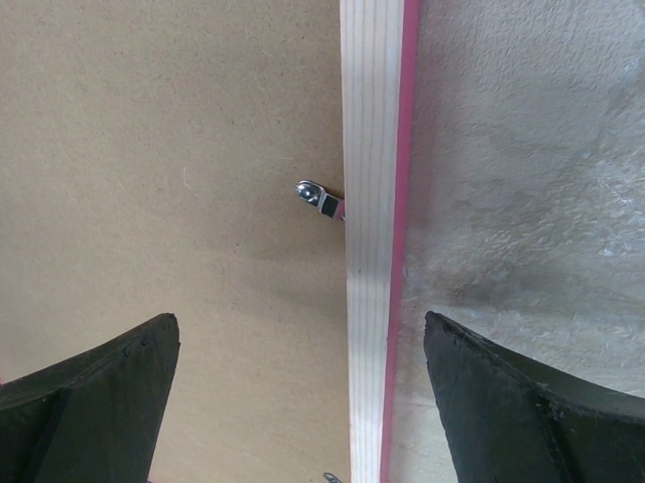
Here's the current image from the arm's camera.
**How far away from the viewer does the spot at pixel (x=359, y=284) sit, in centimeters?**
14.6

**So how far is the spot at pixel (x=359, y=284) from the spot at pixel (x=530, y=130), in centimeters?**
6.7

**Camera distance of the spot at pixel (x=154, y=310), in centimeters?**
21.6

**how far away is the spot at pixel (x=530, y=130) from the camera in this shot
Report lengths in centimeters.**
11.6

